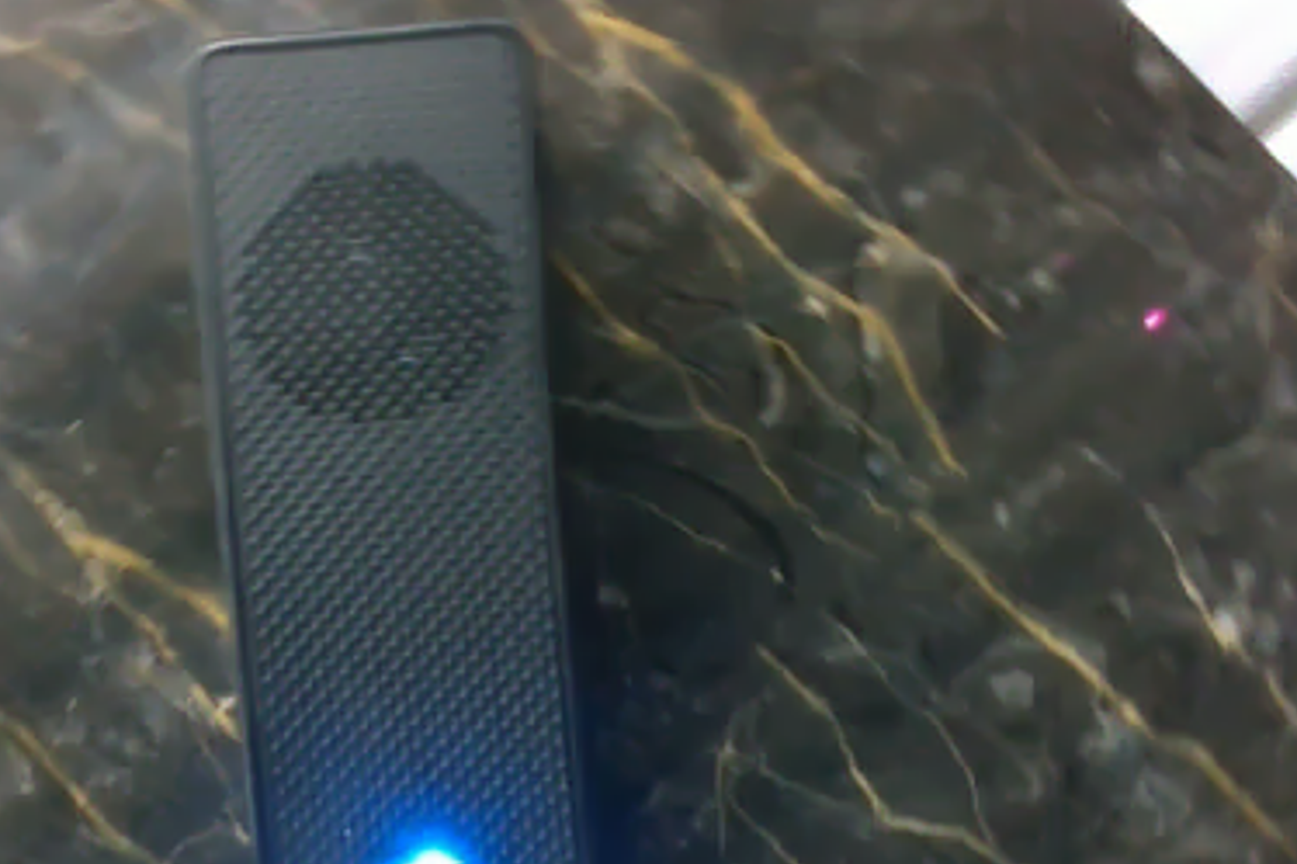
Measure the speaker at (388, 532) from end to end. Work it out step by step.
Real span ≈ 13.5 cm
Endpoints: (355, 34), (410, 851)
Apparent span = sqrt((410 - 355)^2 + (851 - 34)^2) = 819 px
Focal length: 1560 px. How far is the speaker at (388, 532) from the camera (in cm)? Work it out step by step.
Distance from the camera = focal length * real span / apparent span = 1560 * 13.5 / 819 = 25.7 cm
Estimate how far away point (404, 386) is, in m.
0.257
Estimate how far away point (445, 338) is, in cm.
25.7
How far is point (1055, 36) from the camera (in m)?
0.305
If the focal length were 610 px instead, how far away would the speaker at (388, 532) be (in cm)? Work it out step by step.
Distance from the camera = focal length * real span / apparent span = 610 * 13.5 / 819 = 10.1 cm
